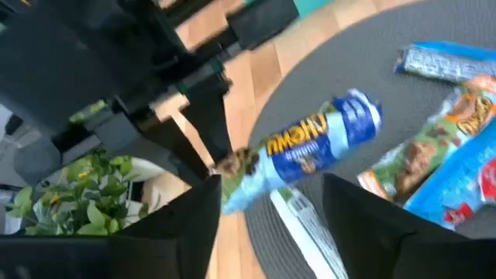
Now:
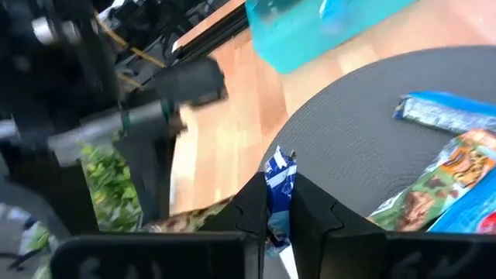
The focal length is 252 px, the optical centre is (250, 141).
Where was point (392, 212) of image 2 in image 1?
[393, 164]
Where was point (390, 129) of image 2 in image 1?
[390, 82]
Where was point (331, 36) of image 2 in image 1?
out of view
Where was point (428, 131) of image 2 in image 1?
[430, 83]
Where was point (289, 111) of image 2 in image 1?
[283, 72]
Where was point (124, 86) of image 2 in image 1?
moved
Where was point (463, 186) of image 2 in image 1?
[466, 133]
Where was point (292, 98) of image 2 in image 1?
[285, 57]
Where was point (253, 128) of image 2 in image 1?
[246, 90]
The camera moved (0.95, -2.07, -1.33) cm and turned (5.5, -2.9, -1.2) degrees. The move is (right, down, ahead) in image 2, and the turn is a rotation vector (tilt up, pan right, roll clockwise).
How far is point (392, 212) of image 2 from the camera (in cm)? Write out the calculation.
Same point in image 1: (393, 164)
Lens distortion: small
Corrected for the turn = (393, 164) rotated by (-5.5, 2.9, 1.2) degrees = (412, 193)
Shift in x = 412 − 392 = 20 px
Pixels from centre = 412 − 250 = 162 px
Depth = (focal length × move right − pixels from centre × move ahead) ÷ shift = (252 × 0.95 − 162 × (-1.33)) ÷ 20 = (239.4 − (-215.46)) ÷ 20 = 454.86 ÷ 20 = 22.7 cm
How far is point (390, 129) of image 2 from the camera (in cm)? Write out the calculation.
Same point in image 1: (390, 82)
Lens distortion: small
Corrected for the turn = (390, 82) rotated by (-5.5, 2.9, 1.2) degrees = (406, 109)
Shift in y = 109 − 129 = -20 px
Pixels from centre = 109 − 141 = -32 px
Depth = (focal length × move down − pixels from centre × move ahead) ÷ shift = (252 × (-2.07) − (-32) × (-1.33)) ÷ (-20) = (-521.64 − 42.56) ÷ (-20) = -564.2 ÷ (-20) = 28.2 cm
